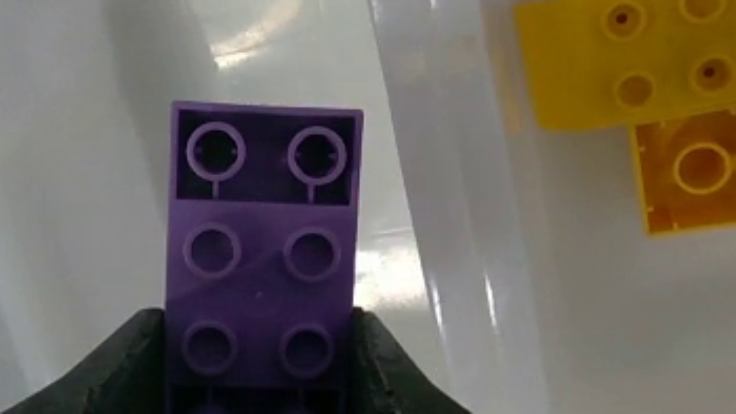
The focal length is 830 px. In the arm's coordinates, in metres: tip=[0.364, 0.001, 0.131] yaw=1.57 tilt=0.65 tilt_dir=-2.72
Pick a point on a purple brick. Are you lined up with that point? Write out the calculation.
Purple brick: pixel (263, 284)
Going straight down, the gripper lands at: (256, 331)
Gap right in the image ≈ 0.002 m
Gap up in the image ≈ 0.011 m
Image right, in the arm's axes = (cos(yaw), sin(yaw)) = (cos(1.57), sin(1.57)) = (0.001, 1.000)
Image up, in the arm's axes = (-sin(yaw), cos(yaw)) = (-1.000, 0.001)
Move = gap right * image right + gap up * image up = 0.002 * (0.001, 1.000) + 0.011 * (-1.000, 0.001) = (-0.011, 0.002) m
New position = tip + move = (0.364, 0.001) + (-0.011, 0.002) = (0.353, 0.003) m
Length of the move = sqrt((-0.011)^2 + 0.002^2) = 0.011 m
Lined up (within 0.02 m)? 0.011 < 0.02, so yes
